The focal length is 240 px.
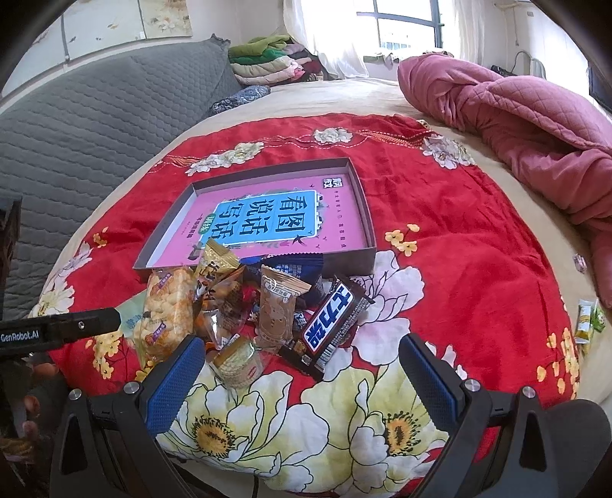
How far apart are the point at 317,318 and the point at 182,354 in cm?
11.3

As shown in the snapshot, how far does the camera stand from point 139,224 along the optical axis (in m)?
0.368

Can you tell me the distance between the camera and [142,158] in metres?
0.706

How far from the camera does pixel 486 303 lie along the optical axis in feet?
0.625

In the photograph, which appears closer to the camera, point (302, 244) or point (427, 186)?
point (302, 244)

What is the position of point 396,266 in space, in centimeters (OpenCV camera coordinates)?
(9.9, -0.2, 23.6)

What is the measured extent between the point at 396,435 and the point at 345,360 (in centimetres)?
7.6

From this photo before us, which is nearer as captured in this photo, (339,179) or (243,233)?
(243,233)

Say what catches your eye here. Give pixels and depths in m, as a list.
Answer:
- shallow box [367,215]: 0.256 m
- snacks [275,312]: 0.177 m

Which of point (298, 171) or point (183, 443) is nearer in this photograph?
point (183, 443)

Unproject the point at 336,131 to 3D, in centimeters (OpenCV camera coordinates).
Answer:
(8.1, -33.6, 50.8)

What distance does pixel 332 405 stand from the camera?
154mm

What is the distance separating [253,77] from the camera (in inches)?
54.41

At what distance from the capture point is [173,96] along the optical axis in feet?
2.655

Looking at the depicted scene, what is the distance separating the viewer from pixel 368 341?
186 millimetres

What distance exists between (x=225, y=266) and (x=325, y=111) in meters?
0.743

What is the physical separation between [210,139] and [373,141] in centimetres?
50.5

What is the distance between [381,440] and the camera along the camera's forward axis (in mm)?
132
